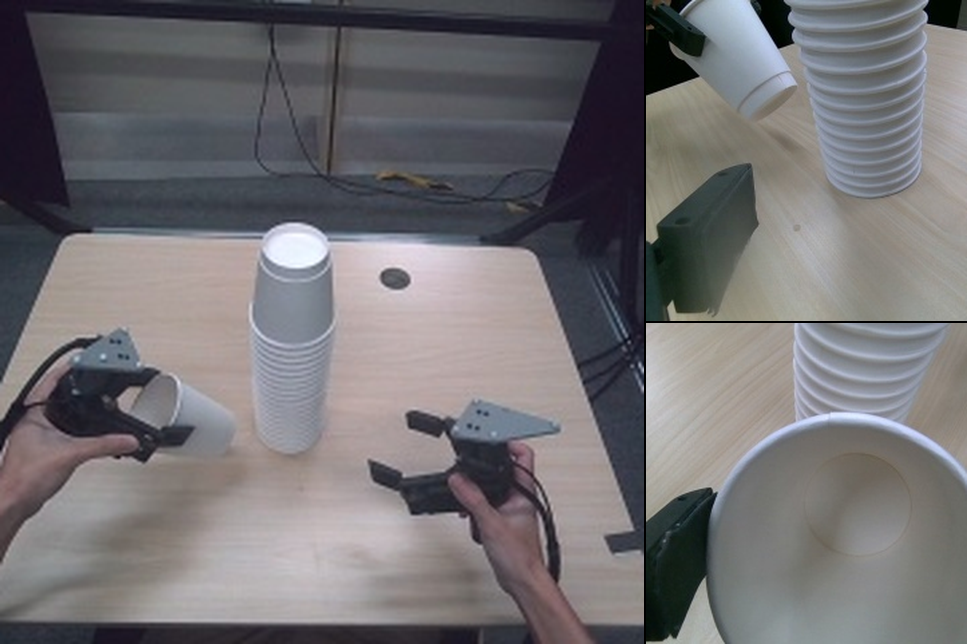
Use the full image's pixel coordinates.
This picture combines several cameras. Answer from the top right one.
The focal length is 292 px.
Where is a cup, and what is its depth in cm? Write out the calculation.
Position in the image: (740, 60)
Endpoints: (708, 83), (762, 24)
Apparent size = √((762 − 708)² + (83 − 24)²) = 80 px
Actual size ≈ 7.0 cm
Depth = focal length × actual size ÷ apparent size = 292 × 7.0 ÷ 80 = 25.6 cm
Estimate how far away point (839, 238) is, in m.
0.212
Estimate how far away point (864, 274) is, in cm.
18.8
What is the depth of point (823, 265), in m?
0.197
